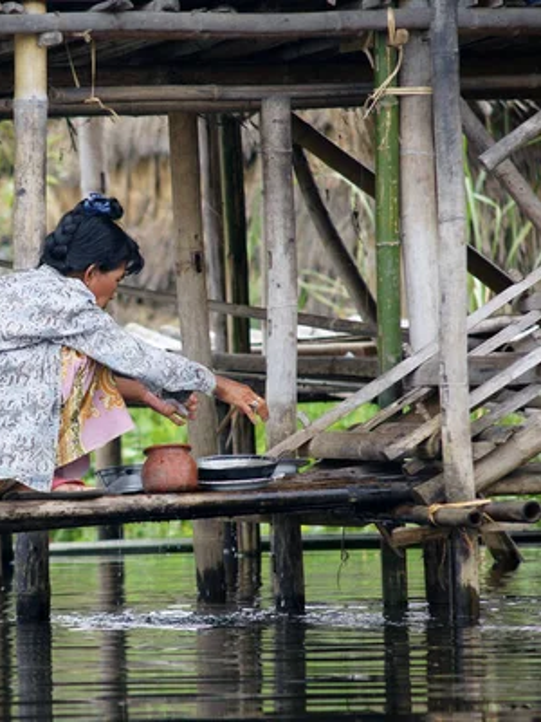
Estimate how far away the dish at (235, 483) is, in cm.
1466.4
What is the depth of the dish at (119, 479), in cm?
1494.5
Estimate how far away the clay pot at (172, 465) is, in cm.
1444.5
